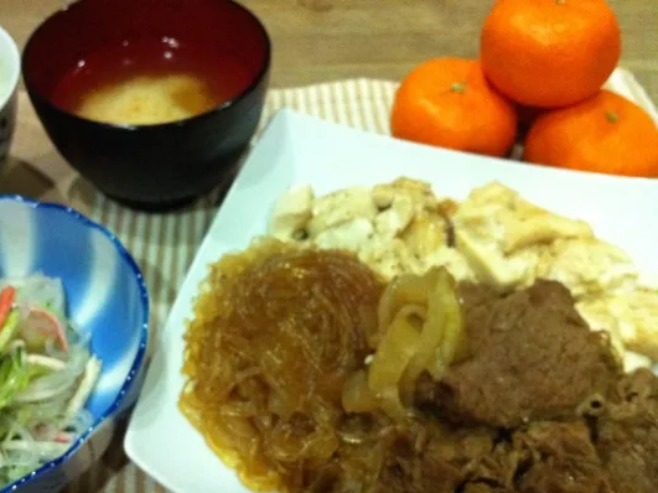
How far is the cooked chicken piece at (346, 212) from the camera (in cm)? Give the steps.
Opposite edges: (307, 228), (376, 207)
Physical span ≈ 3.3 cm
Span in the image = √((376 - 307)² + (228 - 207)²) = 72 px
Focal length ≈ 880 px
Distance = focal length × physical span / span in the image = 880 × 3.3 / 72 = 40.3 cm
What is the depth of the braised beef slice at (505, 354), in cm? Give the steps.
Opposite edges: (421, 383), (614, 383)
Physical span ≈ 7.3 cm
Span in the image = 614 - 421 = 193 px
Distance = focal length × physical span / span in the image = 880 × 7.3 / 193 = 33.3 cm
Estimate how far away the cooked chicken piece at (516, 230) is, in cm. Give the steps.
Opposite edges: (482, 186), (592, 237)
Physical span ≈ 5.4 cm
Span in the image = √((592 - 482)² + (237 - 186)²) = 121 px
Distance = focal length × physical span / span in the image = 880 × 5.4 / 121 = 39.3 cm
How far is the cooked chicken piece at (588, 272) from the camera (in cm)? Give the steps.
Opposite edges: (538, 269), (634, 265)
Physical span ≈ 4.2 cm
Span in the image = √((634 - 538)² + (269 - 265)²) = 96 px
Distance = focal length × physical span / span in the image = 880 × 4.2 / 96 = 38.5 cm
